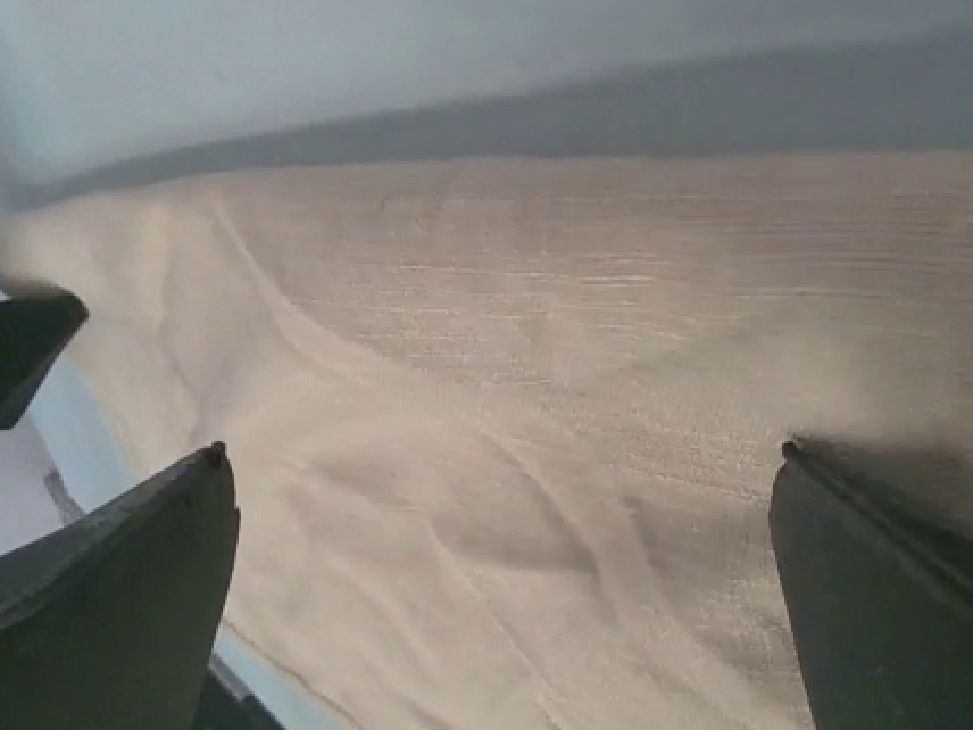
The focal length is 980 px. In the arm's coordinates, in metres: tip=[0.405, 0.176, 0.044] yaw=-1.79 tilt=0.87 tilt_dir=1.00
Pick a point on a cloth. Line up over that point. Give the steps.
Cloth: pixel (505, 355)
Where the gripper would land: (619, 393)
Error right in the image ≈ -0.027 m
Error up in the image ≈ -0.006 m (as if seen from straight overhead; perspective puts the point's pixel above the landing spot)
Image right, in the arm's axes = (cos(yaw), sin(yaw)) = (cos(-1.79), sin(-1.79)) = (-0.217, -0.976)
Image up, in the arm's axes = (-sin(yaw), cos(yaw)) = (0.976, -0.217)
Move = error right * image right + error up * image up = -0.027 * (-0.217, -0.976) + (-0.006) * (0.976, -0.217) = (0.000, 0.028) m
New position = tip + move = (0.405, 0.176) + (0.000, 0.028) = (0.405, 0.204) m
Distance to move = sqrt(0.000^2 + 0.028^2) = 0.028 m
Lined up before moving (within 0.02 m)? 0.028 >= 0.02, so no
